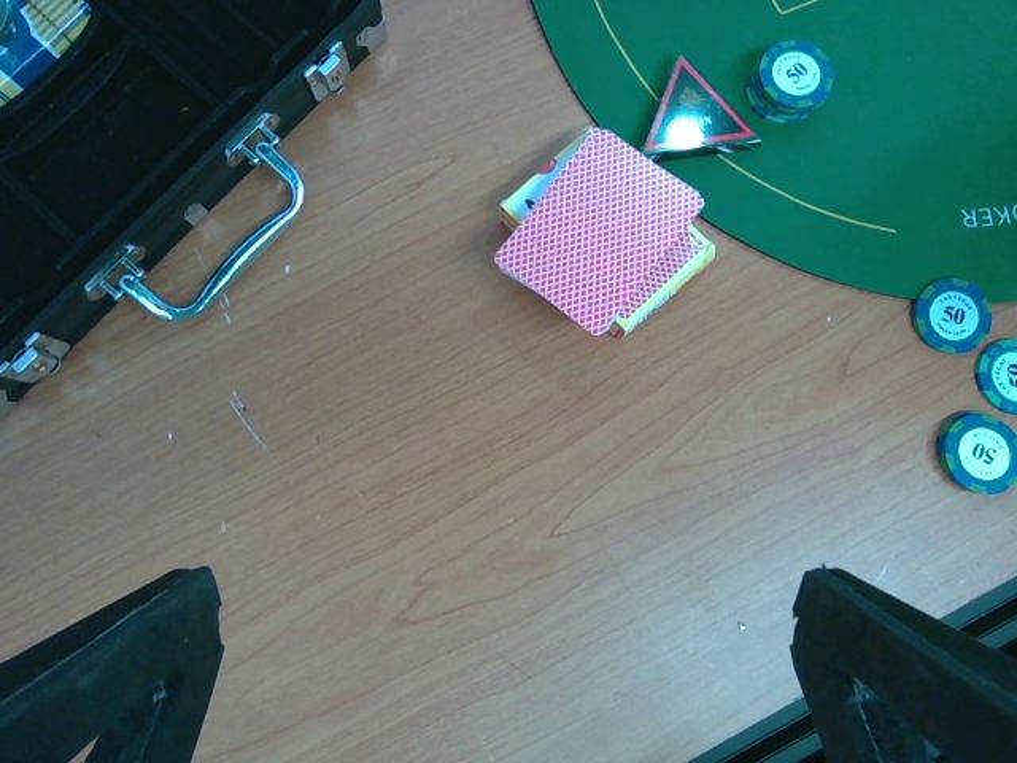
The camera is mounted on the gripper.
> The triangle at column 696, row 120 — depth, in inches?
13.1
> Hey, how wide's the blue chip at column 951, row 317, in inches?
1.6
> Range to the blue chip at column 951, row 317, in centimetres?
32.2
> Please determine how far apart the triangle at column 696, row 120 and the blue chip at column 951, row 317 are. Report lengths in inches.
6.7
